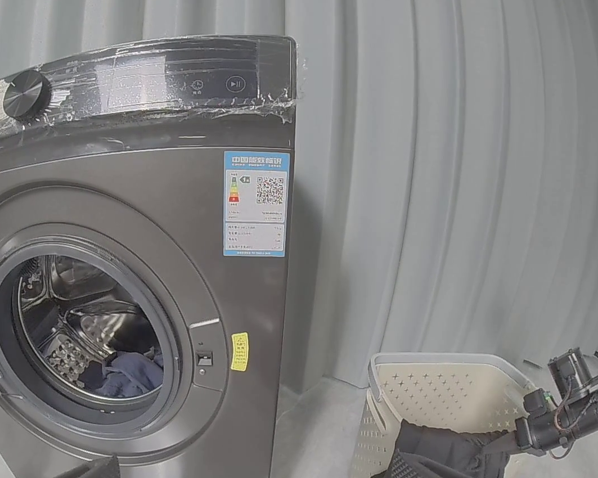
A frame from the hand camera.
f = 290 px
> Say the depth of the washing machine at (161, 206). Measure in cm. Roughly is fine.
About 29 cm.
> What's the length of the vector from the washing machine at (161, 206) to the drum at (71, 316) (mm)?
About 559 mm.
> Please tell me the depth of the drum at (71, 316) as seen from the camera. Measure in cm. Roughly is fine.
About 58 cm.
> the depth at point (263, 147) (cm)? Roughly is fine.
About 30 cm.
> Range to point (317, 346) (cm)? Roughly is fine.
About 94 cm.
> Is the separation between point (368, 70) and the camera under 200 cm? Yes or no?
Yes.
